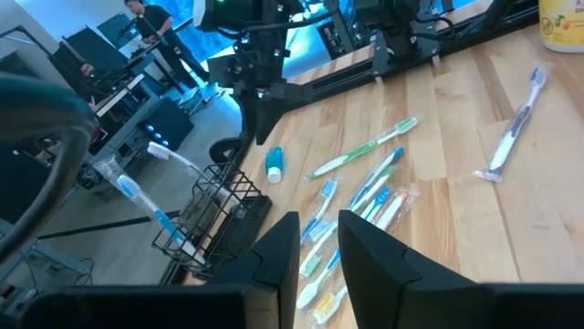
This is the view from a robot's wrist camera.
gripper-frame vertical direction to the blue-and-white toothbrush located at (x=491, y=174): down
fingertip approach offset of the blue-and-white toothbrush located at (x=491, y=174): 20.8 cm
